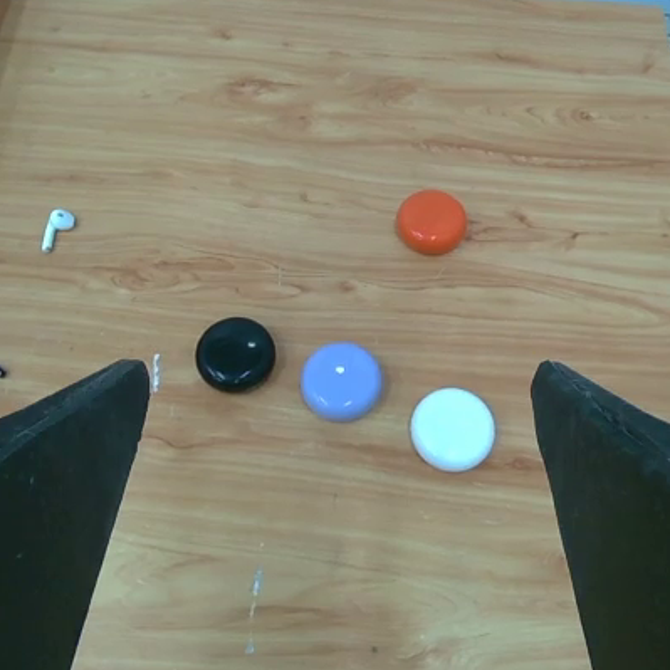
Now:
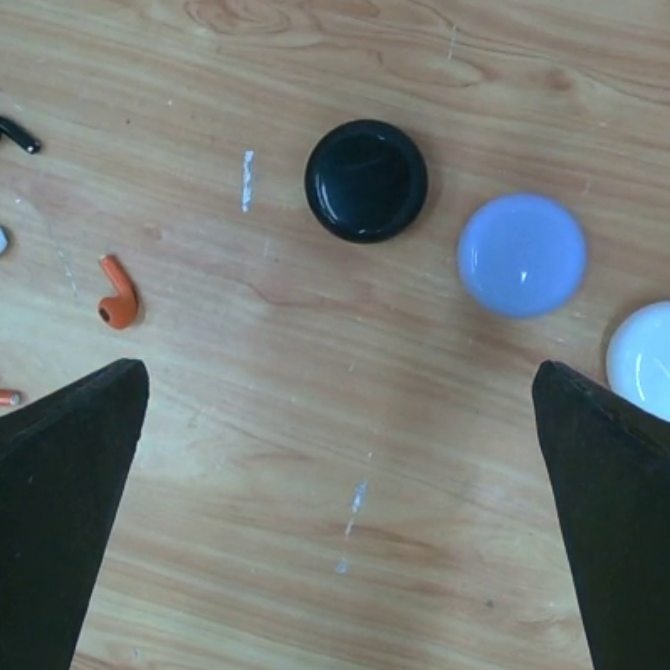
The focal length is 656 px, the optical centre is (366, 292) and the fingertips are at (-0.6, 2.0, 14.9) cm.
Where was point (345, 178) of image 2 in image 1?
[221, 350]
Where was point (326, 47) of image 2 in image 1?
[203, 289]
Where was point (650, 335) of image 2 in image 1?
[432, 410]
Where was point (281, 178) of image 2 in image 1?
[179, 367]
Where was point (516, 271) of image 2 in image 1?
[339, 386]
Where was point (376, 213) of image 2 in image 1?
[245, 364]
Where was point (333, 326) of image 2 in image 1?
[224, 455]
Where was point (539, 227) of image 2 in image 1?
[349, 360]
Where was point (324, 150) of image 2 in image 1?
[207, 337]
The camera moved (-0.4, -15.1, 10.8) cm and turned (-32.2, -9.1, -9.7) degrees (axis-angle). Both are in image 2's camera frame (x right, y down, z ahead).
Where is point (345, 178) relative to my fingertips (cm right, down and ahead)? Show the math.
Match in image 1: (221, 350)
Lens distortion: small
With the camera's turn undone = (221, 350) rotated by (32.2, 9.1, 9.7) degrees = (344, -60)
Disparity in y = -60 - 178 = -238 px
Pixels from centre = -60 - 292 = -352 px
Depth = (focal length * move down - pixels from centre * move ahead) / disparity = (656 * (-15.1) - (-352) * 10.8) / (-238) = (-9905.6 - (-3801.6)) / (-238) = -6104 / (-238) = 25.6 cm
Right of the camera = (x - centre x) * depth / focal length = (345 - 366) * 25.6 / 656 = -0.8 cm
Down from the camera = (y - centre y) * depth / focal length = (178 - 292) * 25.6 / 656 = -4.4 cm
Offset = (right, down, depth) - fingertips = (-0.8, -4.4, 25.6) - (-0.6, 2.0, 14.9) = (-0.2, -6.4, 10.7) cm
Would closing now pinch that exact spot? no
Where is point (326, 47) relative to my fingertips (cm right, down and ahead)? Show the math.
Match in image 1: (203, 289)
Lens distortion: small
With the camera's turn undone = (203, 289) rotated by (32.2, 9.1, 9.7) degrees = (331, -143)
Disparity in y = -143 - 47 = -190 px
Pixels from centre = -143 - 292 = -435 px
Depth = (focal length * move down - pixels from centre * move ahead) / disparity = (656 * (-15.1) - (-435) * 10.8) / (-190) = (-9905.6 - (-4698)) / (-190) = -5207.6 / (-190) = 27.4 cm
Right of the camera = (x - centre x) * depth / focal length = (326 - 366) * 27.4 / 656 = -1.7 cm
Down from the camera = (y - centre y) * depth / focal length = (47 - 292) * 27.4 / 656 = -10.2 cm
Offset = (right, down, depth) - fingertips = (-1.7, -10.2, 27.4) - (-0.6, 2.0, 14.9) = (-1.1, -12.2, 12.5) cm
Would closing now pinch that exact spot? no
